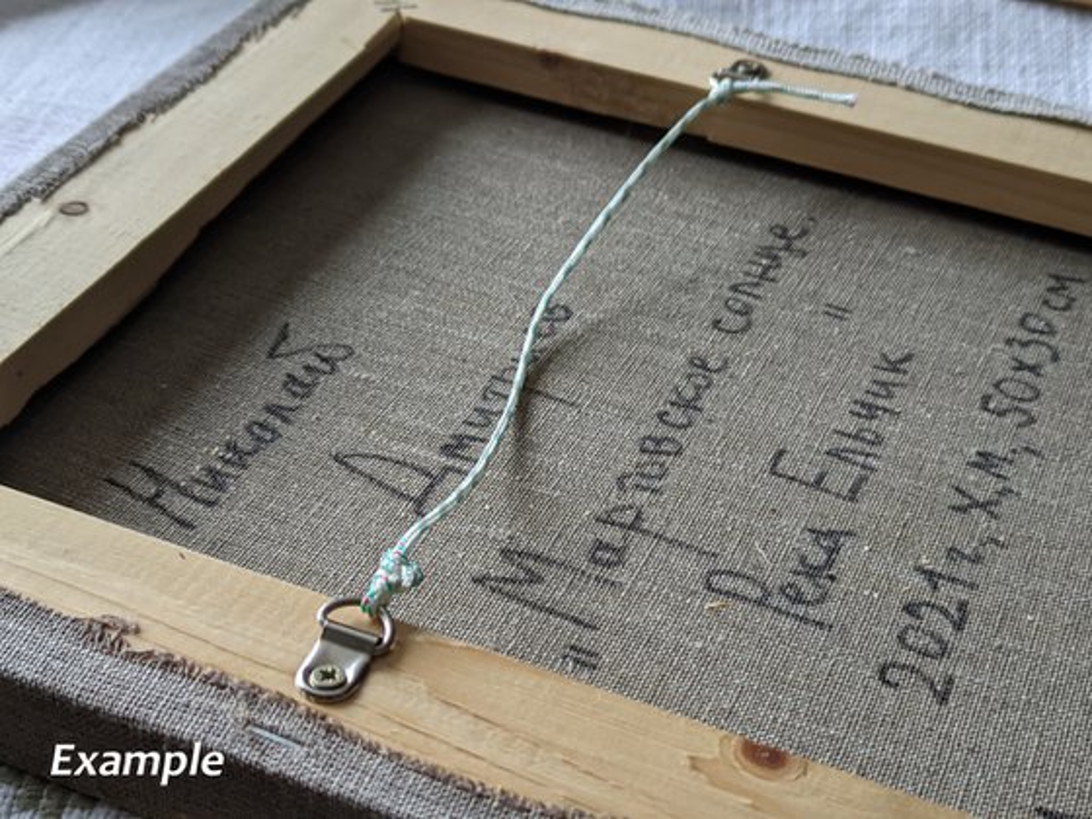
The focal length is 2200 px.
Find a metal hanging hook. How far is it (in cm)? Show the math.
Position in the image: (342, 654)
Edges: (309, 697), (381, 609)
Span in the image = √((381 - 309)² + (697 - 609)²) = 114 px
Actual span ≈ 2.9 cm
Depth = focal length · actual span / span in the image = 2200 · 2.9 / 114 = 56.0 cm
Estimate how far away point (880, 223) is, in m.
0.782
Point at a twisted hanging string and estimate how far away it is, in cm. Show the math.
Position in the image: (396, 556)
Edges: (361, 607), (740, 80)
Span in the image = √((740 - 361)² + (607 - 80)²) = 649 px
Actual span ≈ 17.4 cm
Depth = focal length · actual span / span in the image = 2200 · 17.4 / 649 = 59.0 cm
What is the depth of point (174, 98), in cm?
78.2
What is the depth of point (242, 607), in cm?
58.3
